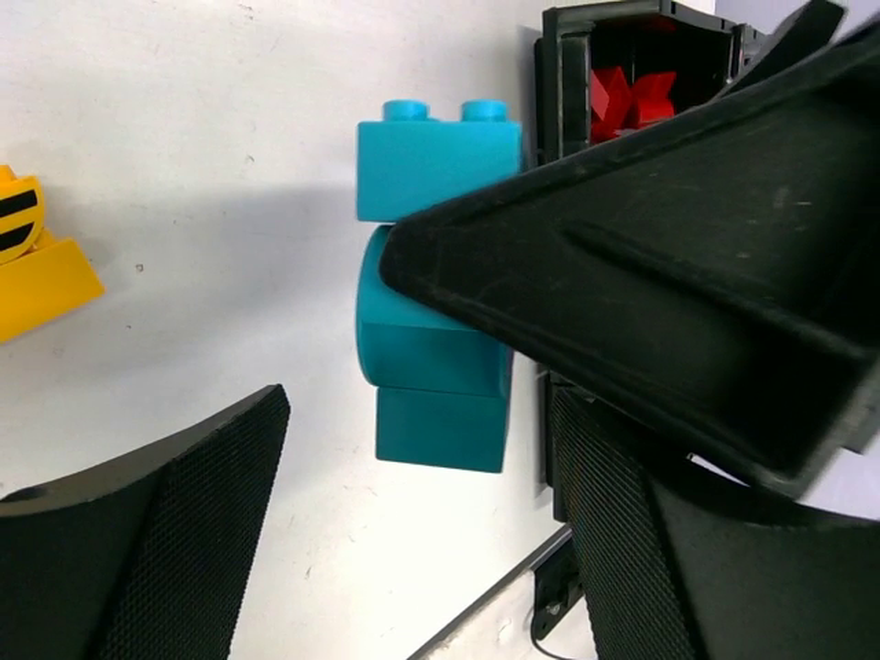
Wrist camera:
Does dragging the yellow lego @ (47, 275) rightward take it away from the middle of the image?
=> No
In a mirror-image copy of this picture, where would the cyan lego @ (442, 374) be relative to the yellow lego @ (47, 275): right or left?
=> Left
